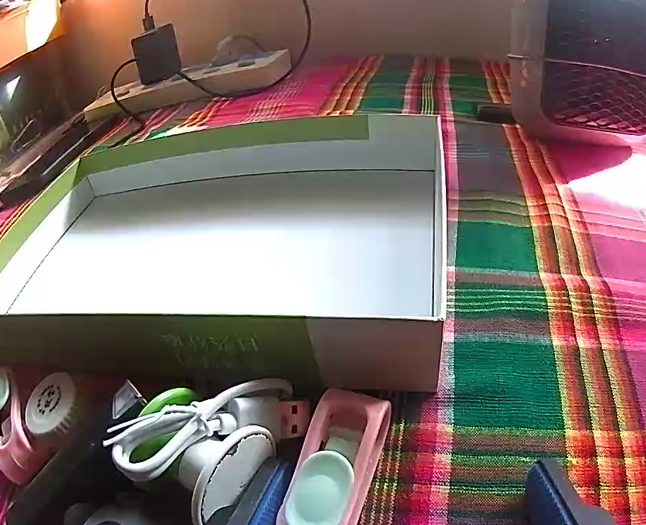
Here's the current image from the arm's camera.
1. Does the spot at pixel (294,485) or the spot at pixel (221,215) sit farther from the camera?
[A] the spot at pixel (221,215)
[B] the spot at pixel (294,485)
A
2. Which one is less deep in the scene, the spot at pixel (643,309) or the spot at pixel (326,417)?
[A] the spot at pixel (643,309)
[B] the spot at pixel (326,417)
B
3. Please determine how far apart the spot at pixel (347,146) and the spot at pixel (89,444) are.
[A] 7.6 in
[B] 16.2 in
A
